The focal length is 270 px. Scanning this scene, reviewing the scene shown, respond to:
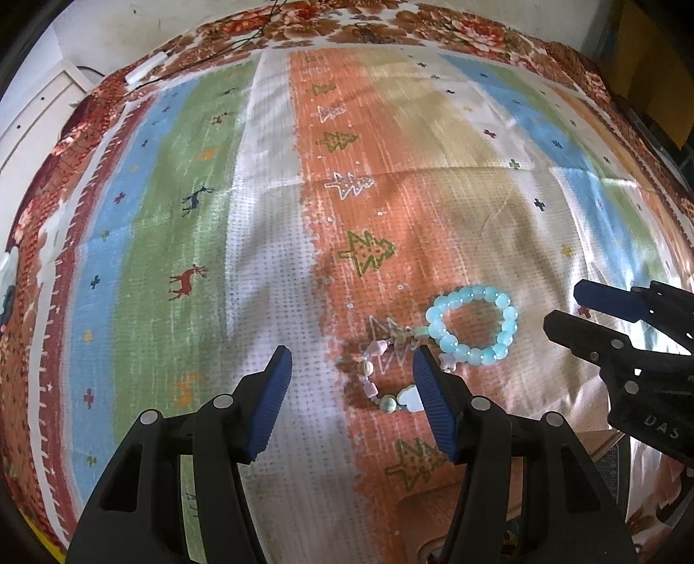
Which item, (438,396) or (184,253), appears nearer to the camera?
(438,396)

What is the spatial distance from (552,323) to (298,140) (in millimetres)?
273

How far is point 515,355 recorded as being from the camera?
16.3 centimetres

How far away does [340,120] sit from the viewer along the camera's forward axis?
0.262 meters

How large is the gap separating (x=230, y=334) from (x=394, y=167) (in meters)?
0.198

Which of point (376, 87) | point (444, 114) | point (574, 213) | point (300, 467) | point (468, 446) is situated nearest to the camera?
point (468, 446)

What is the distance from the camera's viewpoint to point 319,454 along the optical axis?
0.446 feet

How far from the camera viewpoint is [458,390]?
0.272 ft

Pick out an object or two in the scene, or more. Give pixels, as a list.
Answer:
- floral cover (390,26)
- light blue bead bracelet (472,327)

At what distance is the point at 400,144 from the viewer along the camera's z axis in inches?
9.60

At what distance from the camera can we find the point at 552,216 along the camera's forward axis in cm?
21.2

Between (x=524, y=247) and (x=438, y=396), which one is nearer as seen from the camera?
(x=438, y=396)

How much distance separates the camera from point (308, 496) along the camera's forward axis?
0.123m

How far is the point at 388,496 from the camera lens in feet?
0.413

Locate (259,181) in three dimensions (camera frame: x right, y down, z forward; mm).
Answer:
(-85, -96, 221)

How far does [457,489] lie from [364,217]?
212 millimetres

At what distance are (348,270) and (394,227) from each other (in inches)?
2.05

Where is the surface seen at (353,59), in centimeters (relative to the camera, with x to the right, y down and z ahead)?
(0.3, -40.0, 34.4)
